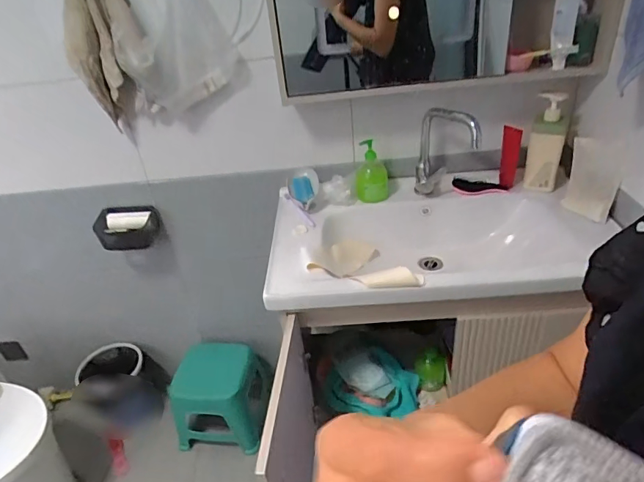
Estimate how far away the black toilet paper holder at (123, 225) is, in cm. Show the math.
Edge pixels: (92, 229), (163, 225)
Actual size ≈ 19.5 cm
Size in pixels = √((163 - 92)² + (229 - 225)²) = 71 px
Focal length ≈ 450 px
Depth = focal length · actual size / size in pixels = 450 · 19.5 / 71 = 123.6 cm
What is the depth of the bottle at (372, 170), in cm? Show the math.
Edge pixels: (369, 139), (374, 203)
Actual size ≈ 16.8 cm
Size in pixels = √((374 - 369)² + (203 - 139)²) = 64 px
Depth = focal length · actual size / size in pixels = 450 · 16.8 / 64 = 118.1 cm
